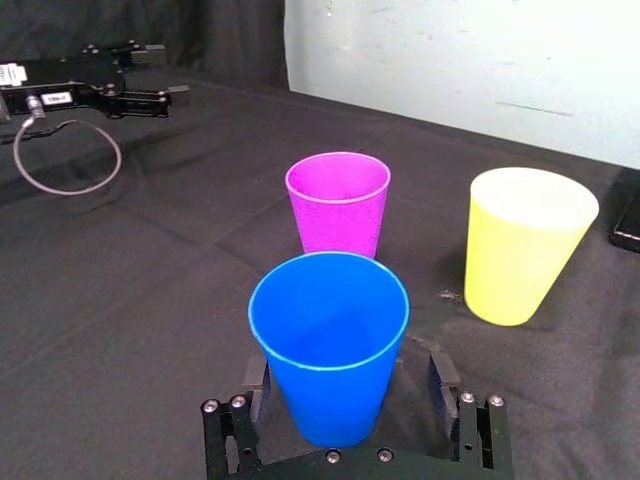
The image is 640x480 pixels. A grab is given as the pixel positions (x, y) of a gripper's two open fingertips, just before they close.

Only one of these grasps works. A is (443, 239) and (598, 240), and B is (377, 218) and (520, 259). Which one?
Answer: A

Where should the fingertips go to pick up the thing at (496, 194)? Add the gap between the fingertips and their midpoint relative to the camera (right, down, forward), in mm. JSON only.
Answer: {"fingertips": [[446, 218], [601, 259]], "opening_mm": 85, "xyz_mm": [113, -5, 228]}

